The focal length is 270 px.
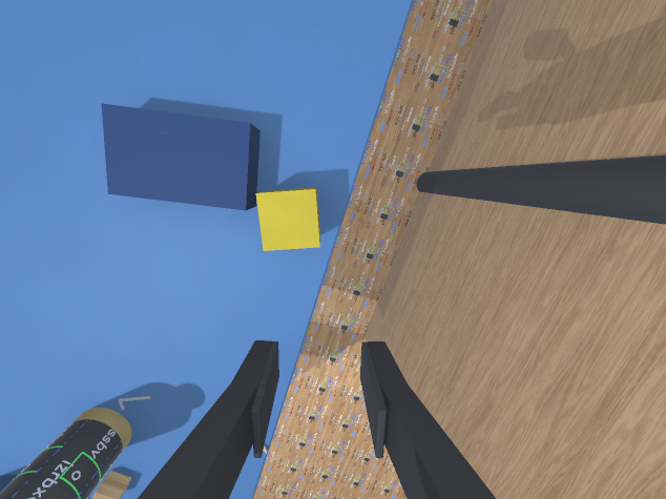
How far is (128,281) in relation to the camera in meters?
0.249

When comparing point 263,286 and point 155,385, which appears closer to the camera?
point 263,286

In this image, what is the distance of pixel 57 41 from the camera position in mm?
197

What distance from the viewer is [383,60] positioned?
21.1 centimetres

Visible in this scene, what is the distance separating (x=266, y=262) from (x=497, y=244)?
51.3 centimetres

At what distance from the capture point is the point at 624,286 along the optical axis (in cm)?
33.5

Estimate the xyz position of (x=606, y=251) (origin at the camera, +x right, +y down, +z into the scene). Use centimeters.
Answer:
(35.8, 0.3, 36.4)

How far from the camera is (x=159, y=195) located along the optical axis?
199 mm

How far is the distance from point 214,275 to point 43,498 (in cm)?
21.7

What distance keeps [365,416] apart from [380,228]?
0.961m

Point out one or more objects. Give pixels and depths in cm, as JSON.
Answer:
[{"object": "hex key", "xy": [131, 398], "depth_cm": 28.0}, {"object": "cube", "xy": [109, 492], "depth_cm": 28.9}, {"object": "block", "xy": [289, 219], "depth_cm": 19.6}]

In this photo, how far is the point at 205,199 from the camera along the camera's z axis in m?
0.201

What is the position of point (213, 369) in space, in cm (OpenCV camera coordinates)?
(-12.7, 12.6, 27.7)

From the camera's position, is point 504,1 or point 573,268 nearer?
point 573,268

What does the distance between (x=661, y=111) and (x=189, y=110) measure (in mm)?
551

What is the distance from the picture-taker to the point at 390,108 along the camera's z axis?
0.996 m

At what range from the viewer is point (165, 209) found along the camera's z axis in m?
0.233

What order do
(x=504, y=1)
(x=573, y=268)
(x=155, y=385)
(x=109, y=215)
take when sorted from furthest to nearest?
(x=504, y=1) → (x=573, y=268) → (x=155, y=385) → (x=109, y=215)
